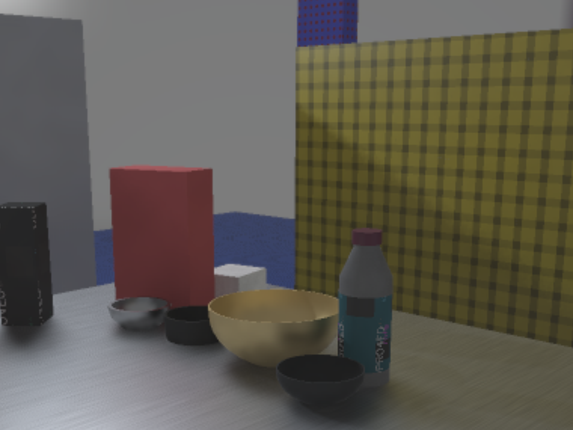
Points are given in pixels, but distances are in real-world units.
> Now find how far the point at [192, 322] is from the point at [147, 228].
178 millimeters
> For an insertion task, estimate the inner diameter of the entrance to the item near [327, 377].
83 millimeters
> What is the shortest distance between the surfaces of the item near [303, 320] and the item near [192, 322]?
21 millimeters
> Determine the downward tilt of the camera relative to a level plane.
8°
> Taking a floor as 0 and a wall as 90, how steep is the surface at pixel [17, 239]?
90°
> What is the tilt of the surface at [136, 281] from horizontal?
90°
